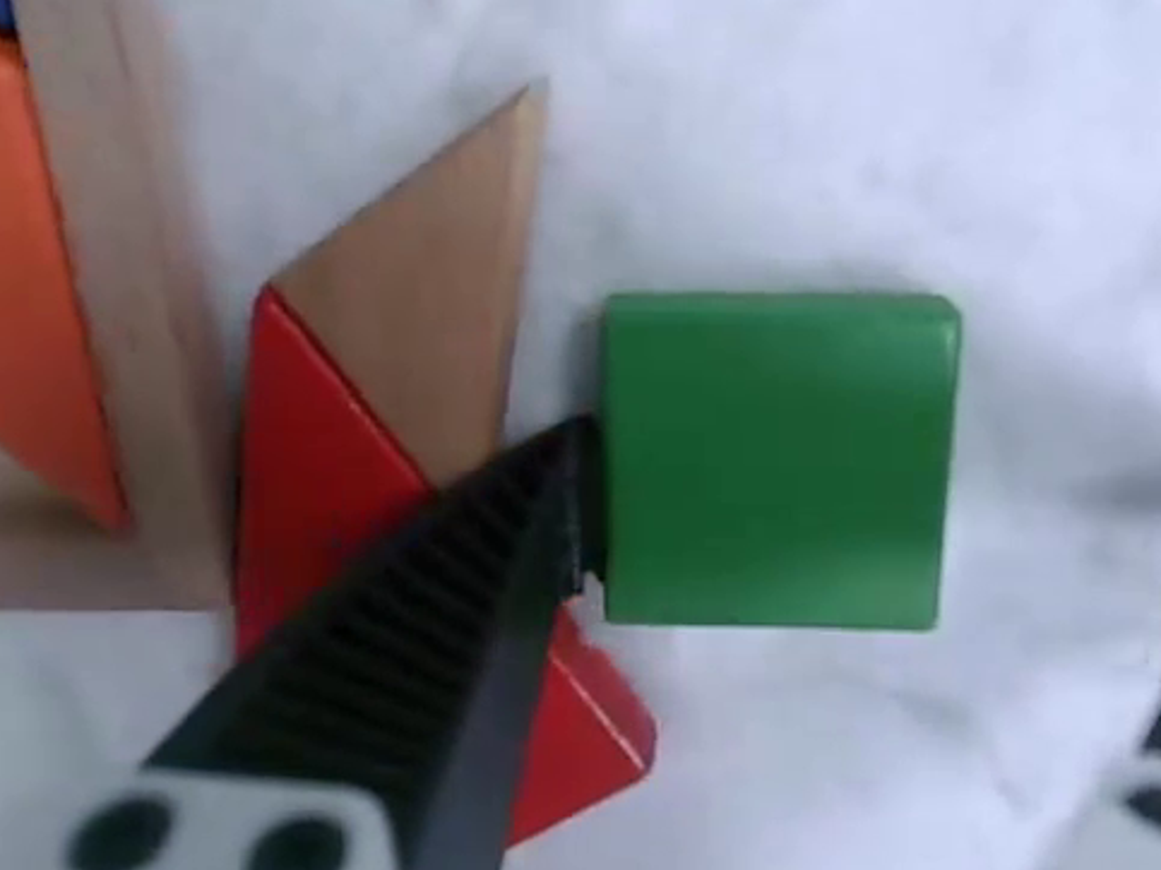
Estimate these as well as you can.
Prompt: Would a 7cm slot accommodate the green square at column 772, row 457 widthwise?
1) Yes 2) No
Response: 1

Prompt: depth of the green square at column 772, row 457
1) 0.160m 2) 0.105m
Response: 2

